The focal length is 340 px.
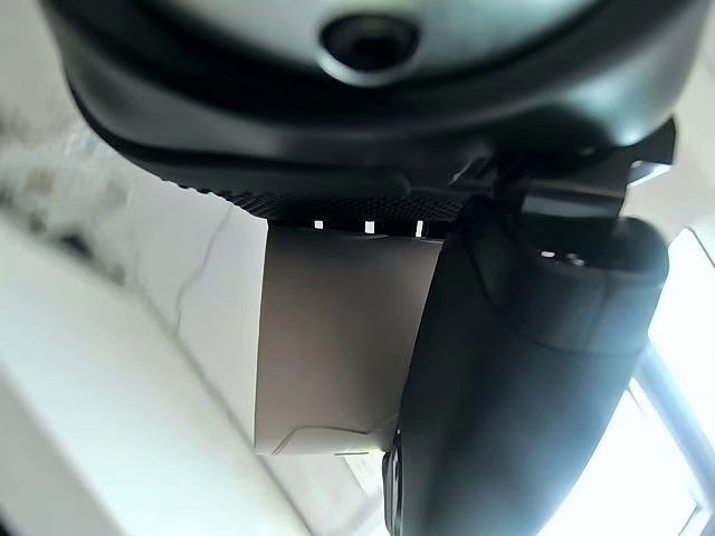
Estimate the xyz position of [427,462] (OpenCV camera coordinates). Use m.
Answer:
(0.011, 0.038, 0.072)

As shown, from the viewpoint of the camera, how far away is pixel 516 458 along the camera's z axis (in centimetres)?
6.1

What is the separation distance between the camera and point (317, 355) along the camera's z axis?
0.297 feet

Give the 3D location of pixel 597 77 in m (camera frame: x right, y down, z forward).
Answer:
(0.027, -0.025, 0.042)

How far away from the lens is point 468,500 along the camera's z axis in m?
0.067

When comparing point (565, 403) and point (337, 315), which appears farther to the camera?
point (337, 315)

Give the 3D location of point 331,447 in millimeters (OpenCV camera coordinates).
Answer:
(-12, 45, 94)

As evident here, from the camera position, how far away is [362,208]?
7.9 centimetres

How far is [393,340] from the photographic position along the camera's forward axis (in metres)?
0.092

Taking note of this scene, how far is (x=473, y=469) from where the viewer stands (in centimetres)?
6.5

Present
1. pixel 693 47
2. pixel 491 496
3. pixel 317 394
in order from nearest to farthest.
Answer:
pixel 693 47 < pixel 491 496 < pixel 317 394

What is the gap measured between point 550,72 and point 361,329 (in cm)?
6.8

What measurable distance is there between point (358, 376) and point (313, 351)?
0.046ft

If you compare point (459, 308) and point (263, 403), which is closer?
point (459, 308)

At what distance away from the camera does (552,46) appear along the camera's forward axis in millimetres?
40

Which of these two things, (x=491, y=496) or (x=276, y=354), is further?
(x=276, y=354)

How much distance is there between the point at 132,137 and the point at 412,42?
0.044 m

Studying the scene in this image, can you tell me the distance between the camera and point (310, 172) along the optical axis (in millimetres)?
55

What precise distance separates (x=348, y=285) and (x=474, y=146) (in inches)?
2.03

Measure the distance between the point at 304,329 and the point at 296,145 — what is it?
0.173ft

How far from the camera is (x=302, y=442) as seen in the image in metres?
0.093

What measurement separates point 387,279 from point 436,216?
2.3cm

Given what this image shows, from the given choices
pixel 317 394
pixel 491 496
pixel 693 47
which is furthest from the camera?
pixel 317 394
